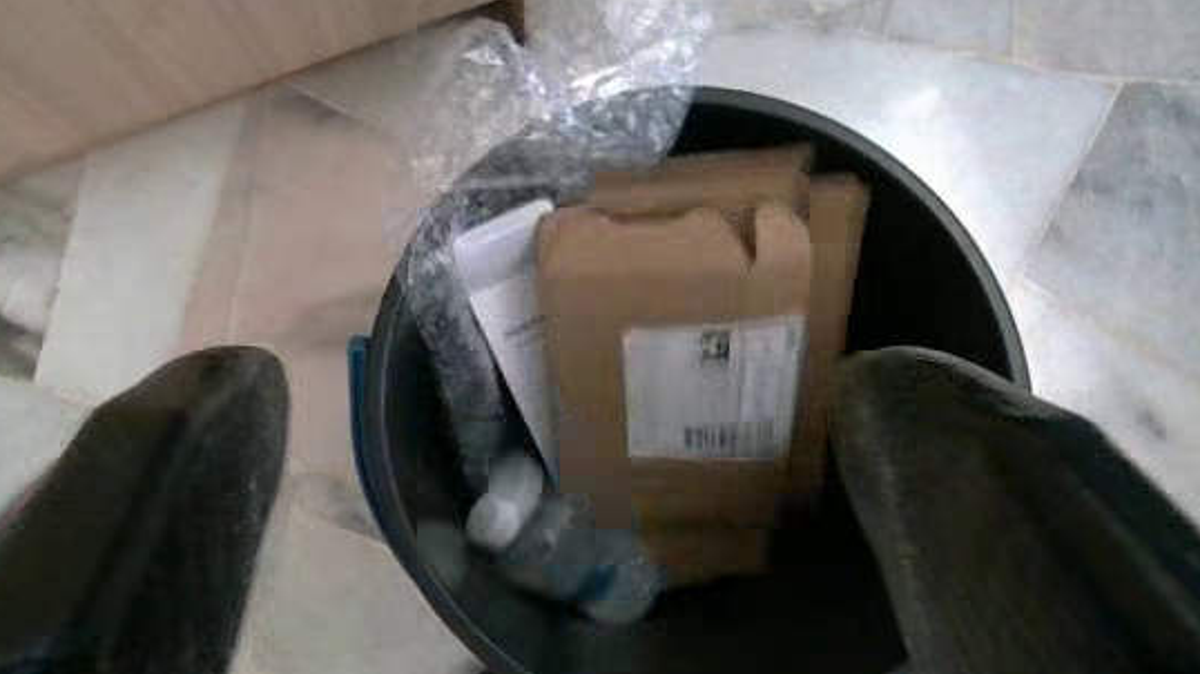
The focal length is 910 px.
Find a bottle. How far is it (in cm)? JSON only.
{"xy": [549, 550], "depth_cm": 53.5}
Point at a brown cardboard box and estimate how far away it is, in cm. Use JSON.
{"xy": [670, 309], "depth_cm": 45.0}
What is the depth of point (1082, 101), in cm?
73.7
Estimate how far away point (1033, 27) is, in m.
0.754
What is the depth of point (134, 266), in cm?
74.3
